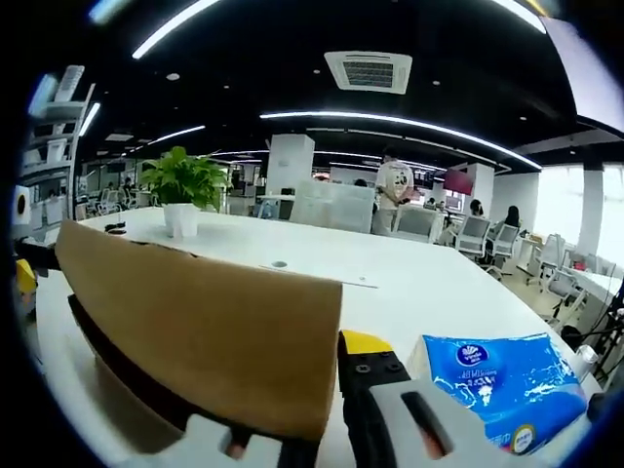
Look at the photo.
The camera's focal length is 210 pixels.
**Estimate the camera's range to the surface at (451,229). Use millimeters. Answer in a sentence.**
Looking through the camera, the surface at (451,229) is about 2716 millimeters away.

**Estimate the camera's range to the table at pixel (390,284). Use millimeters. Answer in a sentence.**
Looking through the camera, the table at pixel (390,284) is about 472 millimeters away.

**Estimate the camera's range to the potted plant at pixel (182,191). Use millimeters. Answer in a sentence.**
Looking through the camera, the potted plant at pixel (182,191) is about 562 millimeters away.

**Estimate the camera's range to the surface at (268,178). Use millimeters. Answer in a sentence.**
Looking through the camera, the surface at (268,178) is about 5492 millimeters away.

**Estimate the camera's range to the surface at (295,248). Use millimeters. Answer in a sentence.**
Looking through the camera, the surface at (295,248) is about 680 millimeters away.

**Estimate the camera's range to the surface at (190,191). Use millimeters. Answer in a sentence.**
Looking through the camera, the surface at (190,191) is about 563 millimeters away.

